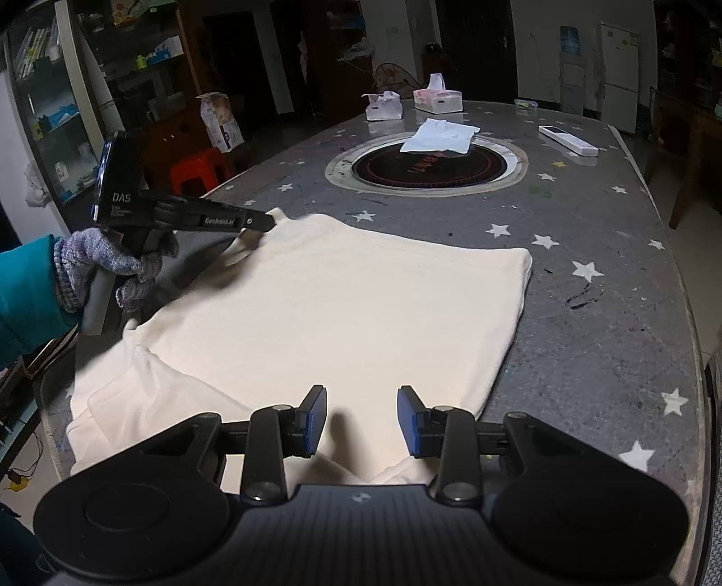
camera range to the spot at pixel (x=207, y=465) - 6.5 centimetres
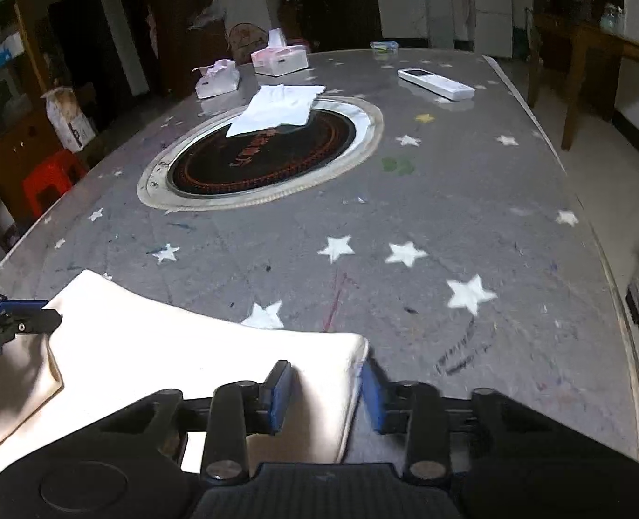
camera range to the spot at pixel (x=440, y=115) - 39.0 centimetres
